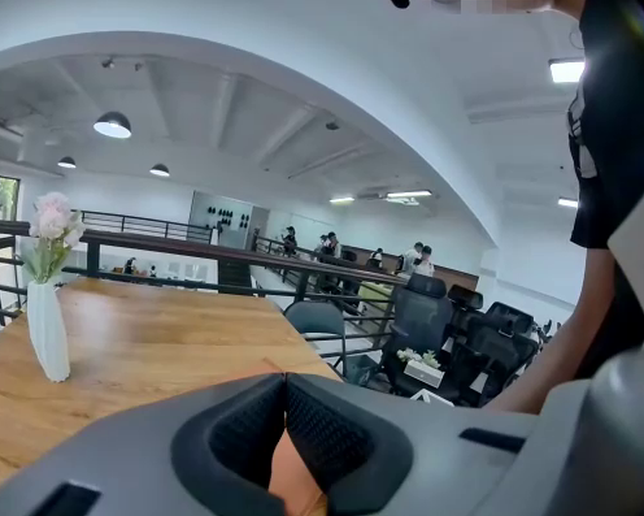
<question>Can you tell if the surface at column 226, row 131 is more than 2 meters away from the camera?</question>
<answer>Yes.</answer>
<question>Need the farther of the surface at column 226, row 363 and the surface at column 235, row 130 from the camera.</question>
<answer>The surface at column 235, row 130.</answer>
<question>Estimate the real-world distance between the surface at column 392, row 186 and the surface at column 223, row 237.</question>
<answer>5.43 meters.</answer>
